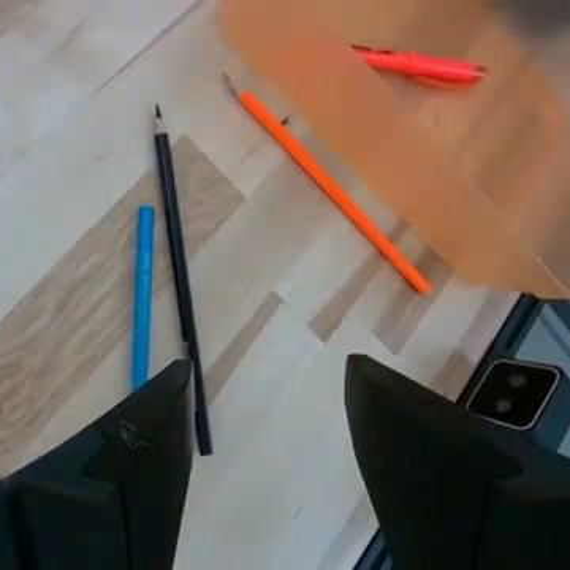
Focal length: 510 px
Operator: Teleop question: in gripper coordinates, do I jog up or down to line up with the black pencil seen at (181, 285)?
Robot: down
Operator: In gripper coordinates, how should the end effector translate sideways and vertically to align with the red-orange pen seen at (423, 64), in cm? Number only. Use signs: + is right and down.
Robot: [+11.2, -7.9]
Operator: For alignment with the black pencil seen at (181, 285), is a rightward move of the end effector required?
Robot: No.
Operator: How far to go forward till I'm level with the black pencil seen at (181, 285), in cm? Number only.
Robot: 14.1
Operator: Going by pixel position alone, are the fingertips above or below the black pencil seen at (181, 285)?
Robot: Below.
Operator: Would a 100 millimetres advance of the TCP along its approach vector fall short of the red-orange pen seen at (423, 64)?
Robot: Yes.
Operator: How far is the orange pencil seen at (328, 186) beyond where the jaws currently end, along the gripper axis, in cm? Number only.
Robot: 19.3
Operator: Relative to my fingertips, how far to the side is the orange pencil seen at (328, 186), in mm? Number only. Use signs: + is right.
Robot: +50
